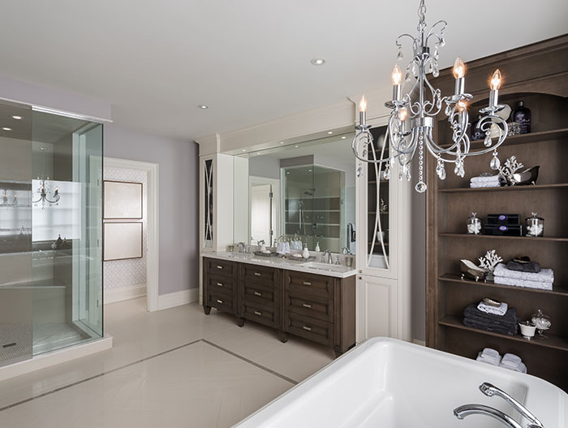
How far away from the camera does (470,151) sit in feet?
8.94

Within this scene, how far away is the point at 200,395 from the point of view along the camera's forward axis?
106 inches

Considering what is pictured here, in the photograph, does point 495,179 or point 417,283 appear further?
point 417,283

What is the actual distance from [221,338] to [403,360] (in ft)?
7.77

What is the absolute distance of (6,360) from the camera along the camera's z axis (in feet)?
9.79

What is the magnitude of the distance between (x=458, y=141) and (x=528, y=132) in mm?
1725

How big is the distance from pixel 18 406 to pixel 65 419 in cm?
49

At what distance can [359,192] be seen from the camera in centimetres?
339

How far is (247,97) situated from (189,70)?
73cm

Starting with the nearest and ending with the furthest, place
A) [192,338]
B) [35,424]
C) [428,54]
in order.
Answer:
1. [428,54]
2. [35,424]
3. [192,338]

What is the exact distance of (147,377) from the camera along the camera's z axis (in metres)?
2.99

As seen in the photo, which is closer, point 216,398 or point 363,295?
point 216,398

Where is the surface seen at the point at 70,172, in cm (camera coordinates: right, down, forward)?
(-216, -42, 337)

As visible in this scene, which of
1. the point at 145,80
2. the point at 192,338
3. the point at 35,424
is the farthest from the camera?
the point at 192,338

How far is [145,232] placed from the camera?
6.06m

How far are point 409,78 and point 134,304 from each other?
17.5 ft

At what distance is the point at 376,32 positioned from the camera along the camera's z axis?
86.0 inches

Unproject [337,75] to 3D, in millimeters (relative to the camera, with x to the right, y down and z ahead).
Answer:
(456, -1183, 2852)

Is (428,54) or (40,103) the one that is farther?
(40,103)

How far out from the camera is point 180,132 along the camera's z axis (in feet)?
15.9

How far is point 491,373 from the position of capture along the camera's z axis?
5.98 feet

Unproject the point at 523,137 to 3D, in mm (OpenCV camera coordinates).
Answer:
(1755, -558, 2434)

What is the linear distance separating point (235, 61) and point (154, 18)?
0.70 m
